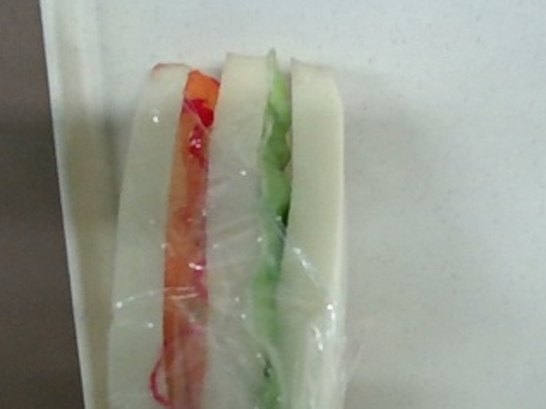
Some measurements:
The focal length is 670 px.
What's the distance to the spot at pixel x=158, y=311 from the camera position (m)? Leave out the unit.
0.123
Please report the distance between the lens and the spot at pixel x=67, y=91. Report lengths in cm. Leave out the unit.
19.2
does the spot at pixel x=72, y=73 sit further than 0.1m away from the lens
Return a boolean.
true
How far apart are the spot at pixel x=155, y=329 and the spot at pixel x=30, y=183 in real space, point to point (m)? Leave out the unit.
0.095
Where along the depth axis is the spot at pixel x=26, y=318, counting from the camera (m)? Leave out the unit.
0.208
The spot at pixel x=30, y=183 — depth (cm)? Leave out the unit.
19.9
